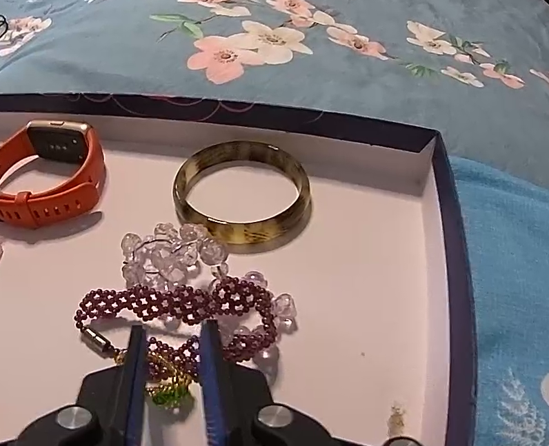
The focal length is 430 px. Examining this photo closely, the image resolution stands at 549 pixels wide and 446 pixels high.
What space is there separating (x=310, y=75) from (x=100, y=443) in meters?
0.41

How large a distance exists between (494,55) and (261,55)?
43.9cm

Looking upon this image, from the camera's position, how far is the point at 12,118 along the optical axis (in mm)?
221

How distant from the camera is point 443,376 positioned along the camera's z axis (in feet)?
0.42

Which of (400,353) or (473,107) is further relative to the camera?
(473,107)

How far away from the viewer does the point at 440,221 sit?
17.1 cm

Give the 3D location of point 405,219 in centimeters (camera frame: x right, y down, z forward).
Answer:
(6.1, -0.2, 19.1)

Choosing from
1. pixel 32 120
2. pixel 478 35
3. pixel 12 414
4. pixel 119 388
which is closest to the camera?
pixel 119 388

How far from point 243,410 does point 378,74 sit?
431 mm

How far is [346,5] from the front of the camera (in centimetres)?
67.9

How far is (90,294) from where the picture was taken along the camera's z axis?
0.14 meters

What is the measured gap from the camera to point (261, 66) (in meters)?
0.42

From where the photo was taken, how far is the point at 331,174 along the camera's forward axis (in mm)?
207

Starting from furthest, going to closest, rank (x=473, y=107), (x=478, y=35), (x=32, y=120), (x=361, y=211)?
(x=478, y=35)
(x=473, y=107)
(x=32, y=120)
(x=361, y=211)

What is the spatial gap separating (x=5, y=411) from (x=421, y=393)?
146mm

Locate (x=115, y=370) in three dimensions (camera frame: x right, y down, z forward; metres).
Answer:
(-0.037, 0.035, 0.091)

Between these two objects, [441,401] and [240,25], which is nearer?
[441,401]

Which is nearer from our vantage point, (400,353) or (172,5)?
(400,353)

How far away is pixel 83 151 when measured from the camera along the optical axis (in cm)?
20.0

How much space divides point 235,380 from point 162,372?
1.87 inches

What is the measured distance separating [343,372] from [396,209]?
0.284ft

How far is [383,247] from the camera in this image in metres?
0.18

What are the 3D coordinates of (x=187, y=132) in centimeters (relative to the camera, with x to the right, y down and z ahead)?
(-4.4, -4.7, 21.1)
